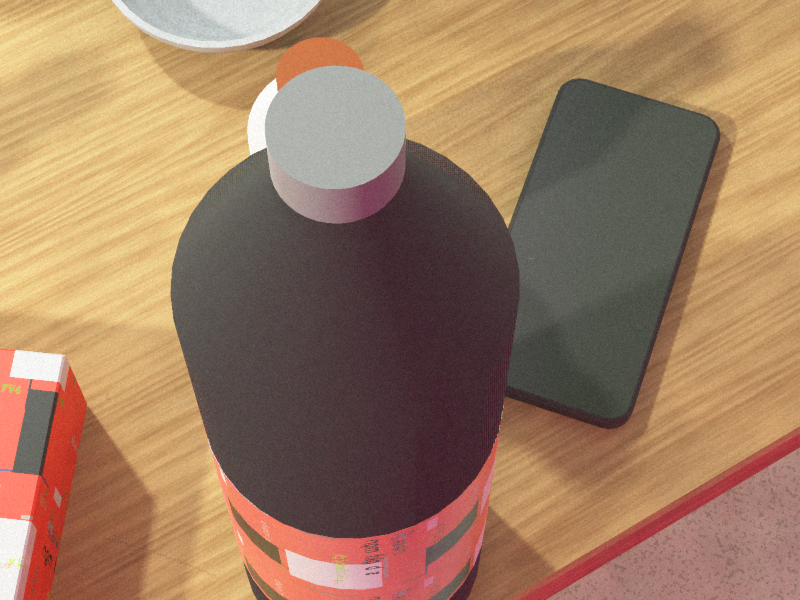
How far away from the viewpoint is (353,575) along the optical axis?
537 mm

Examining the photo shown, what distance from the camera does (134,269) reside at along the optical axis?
707mm

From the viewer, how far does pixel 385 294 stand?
1.329 feet

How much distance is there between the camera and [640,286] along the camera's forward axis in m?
0.695

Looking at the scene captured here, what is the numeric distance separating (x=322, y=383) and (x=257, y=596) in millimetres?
239

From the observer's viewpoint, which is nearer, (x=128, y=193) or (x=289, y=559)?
(x=289, y=559)

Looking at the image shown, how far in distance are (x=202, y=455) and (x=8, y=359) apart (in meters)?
0.085

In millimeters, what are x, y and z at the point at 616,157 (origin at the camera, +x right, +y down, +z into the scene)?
(87, -57, 718)

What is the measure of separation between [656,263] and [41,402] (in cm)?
24.3

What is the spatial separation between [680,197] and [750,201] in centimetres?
3.1

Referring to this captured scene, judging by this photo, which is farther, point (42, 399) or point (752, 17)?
point (752, 17)

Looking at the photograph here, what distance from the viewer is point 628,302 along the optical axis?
0.692 meters

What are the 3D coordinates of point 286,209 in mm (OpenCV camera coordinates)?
(-25, -20, 389)

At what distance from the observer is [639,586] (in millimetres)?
1443

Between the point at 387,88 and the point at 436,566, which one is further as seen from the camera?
the point at 436,566

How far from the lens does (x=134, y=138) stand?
731 mm

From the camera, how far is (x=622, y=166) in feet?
2.351
